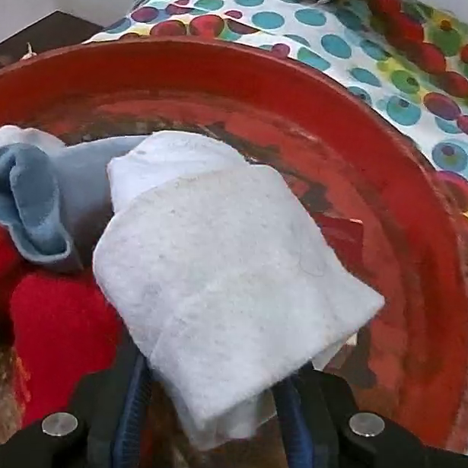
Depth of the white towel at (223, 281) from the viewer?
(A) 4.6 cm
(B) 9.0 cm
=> B
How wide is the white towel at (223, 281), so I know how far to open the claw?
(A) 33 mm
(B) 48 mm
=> B
